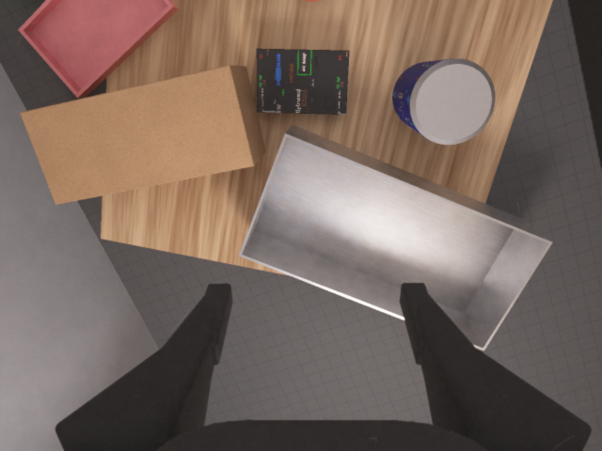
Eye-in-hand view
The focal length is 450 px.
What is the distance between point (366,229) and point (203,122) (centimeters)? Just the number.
22
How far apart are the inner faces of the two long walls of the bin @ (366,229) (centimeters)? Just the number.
13
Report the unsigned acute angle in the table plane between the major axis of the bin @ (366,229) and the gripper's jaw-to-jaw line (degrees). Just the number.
22
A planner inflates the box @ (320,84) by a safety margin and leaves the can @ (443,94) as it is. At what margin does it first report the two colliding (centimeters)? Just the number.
5
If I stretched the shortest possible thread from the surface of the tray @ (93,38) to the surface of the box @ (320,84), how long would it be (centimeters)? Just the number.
9
